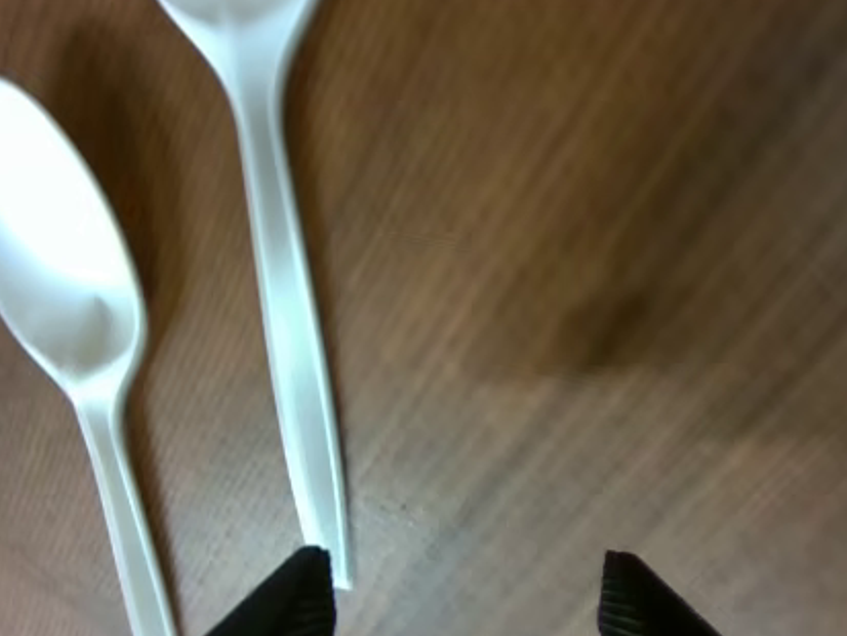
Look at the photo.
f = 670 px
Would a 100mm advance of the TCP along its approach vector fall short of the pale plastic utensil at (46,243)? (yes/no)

No.

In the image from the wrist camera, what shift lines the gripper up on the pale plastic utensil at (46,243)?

Left: 86mm and up: 32mm.

